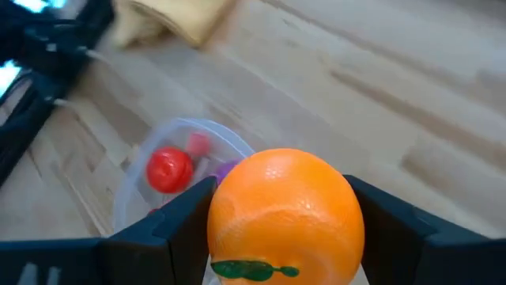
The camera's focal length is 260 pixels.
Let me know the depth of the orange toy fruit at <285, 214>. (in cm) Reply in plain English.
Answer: I'd say 7.0 centimetres.
